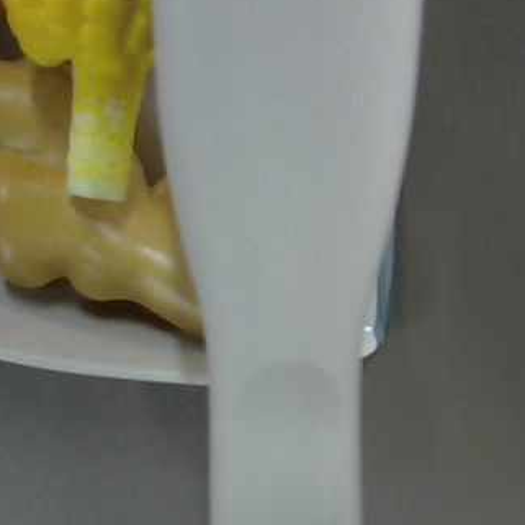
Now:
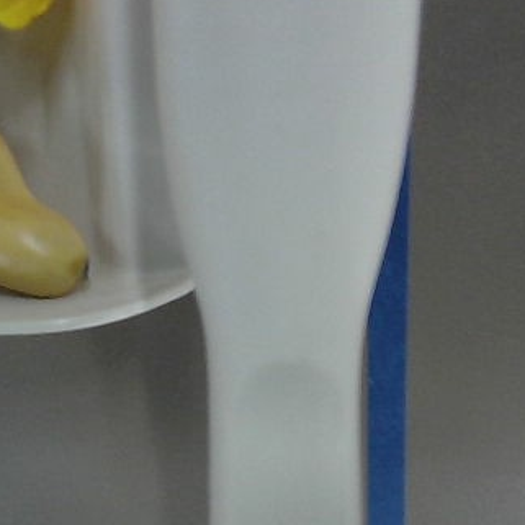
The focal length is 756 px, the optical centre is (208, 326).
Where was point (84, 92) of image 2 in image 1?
hidden
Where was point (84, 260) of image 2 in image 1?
hidden
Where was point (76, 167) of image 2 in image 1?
hidden
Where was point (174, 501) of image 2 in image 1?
out of view
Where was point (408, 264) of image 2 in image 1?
out of view
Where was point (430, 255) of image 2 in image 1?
out of view
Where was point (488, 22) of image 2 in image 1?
out of view
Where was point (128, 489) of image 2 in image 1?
out of view
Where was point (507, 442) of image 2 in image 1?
out of view
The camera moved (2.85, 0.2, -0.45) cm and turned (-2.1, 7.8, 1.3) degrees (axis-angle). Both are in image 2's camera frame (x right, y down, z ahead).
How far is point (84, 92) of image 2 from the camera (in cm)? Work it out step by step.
Same point in image 1: hidden, so can't triangulate
Estimated depth ~ 19.4 cm
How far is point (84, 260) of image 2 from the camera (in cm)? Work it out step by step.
Same point in image 1: hidden, so can't triangulate
Estimated depth ~ 19.2 cm
